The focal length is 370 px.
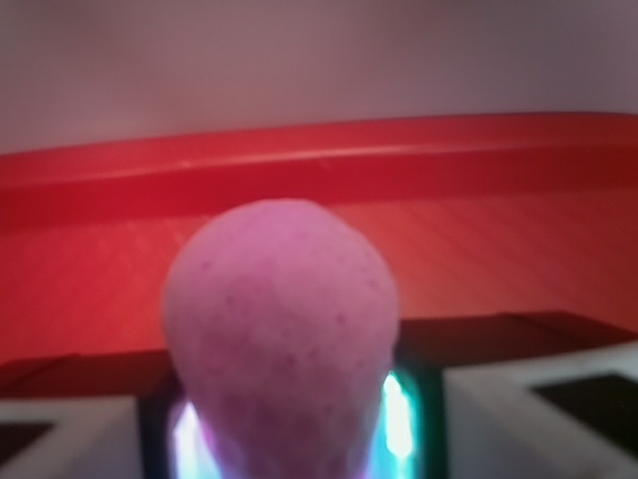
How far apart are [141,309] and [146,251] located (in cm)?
1.7

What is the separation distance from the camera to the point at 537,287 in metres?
0.107

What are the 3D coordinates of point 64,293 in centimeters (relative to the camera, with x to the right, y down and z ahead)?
(-7.3, 1.5, 9.7)

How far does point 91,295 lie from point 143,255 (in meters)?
0.018

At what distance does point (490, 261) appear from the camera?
0.108 m

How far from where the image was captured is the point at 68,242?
0.101m

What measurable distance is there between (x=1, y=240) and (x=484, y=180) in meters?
0.148

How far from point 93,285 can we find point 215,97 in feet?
0.214

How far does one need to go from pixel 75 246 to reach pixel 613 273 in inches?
6.38

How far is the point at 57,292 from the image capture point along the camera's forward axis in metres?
0.096

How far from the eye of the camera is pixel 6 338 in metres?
0.092

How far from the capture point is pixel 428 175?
0.361 ft

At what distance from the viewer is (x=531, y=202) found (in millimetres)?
115

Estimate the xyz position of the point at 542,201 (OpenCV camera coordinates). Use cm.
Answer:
(7.0, -1.2, 11.6)

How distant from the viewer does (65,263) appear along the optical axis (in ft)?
0.325

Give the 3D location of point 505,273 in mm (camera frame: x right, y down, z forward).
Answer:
(54, 10, 108)

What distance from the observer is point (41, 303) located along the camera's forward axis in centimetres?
9.5

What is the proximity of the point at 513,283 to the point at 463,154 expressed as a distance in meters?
0.040
